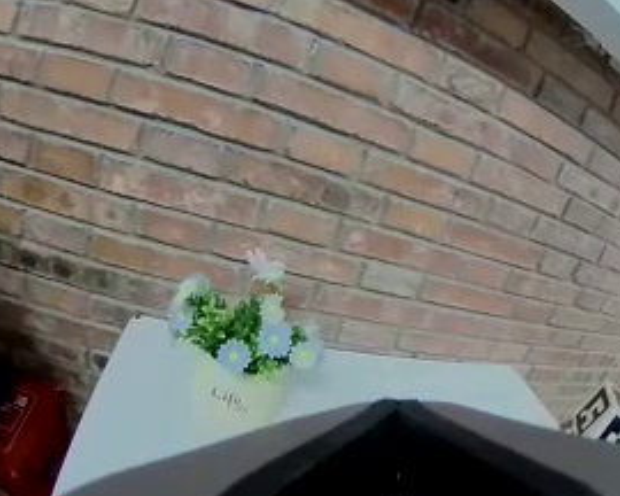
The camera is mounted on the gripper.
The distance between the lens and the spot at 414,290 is 61 cm.
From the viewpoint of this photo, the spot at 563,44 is 43 cm away.
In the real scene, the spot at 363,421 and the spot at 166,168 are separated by 48 cm, point to point.
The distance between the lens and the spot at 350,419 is 10 cm.
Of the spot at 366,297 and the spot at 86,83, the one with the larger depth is the spot at 366,297.
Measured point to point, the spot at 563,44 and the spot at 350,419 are 66 cm apart.
